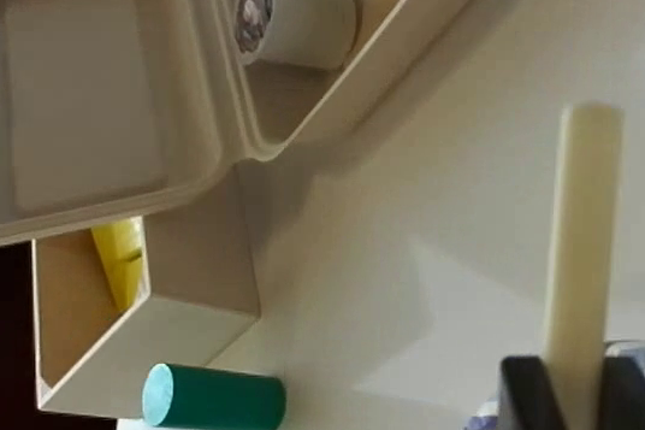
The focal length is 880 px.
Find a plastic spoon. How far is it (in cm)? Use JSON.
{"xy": [586, 221], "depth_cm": 16.1}
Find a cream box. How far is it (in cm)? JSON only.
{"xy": [201, 265], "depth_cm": 44.2}
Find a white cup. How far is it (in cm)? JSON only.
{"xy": [297, 15], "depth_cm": 40.2}
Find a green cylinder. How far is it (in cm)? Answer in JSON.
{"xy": [218, 400], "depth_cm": 40.2}
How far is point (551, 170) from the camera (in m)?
0.330
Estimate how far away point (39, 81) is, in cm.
47.9
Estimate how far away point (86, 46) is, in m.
0.494
